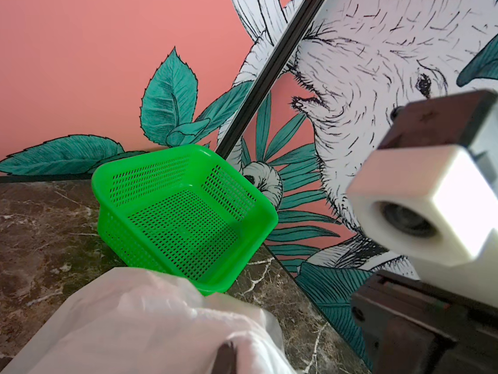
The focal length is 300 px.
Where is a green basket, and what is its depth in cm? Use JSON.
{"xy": [186, 218], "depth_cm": 65.2}
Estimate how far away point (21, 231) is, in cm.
42.6
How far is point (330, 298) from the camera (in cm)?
74.6
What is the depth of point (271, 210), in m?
0.699
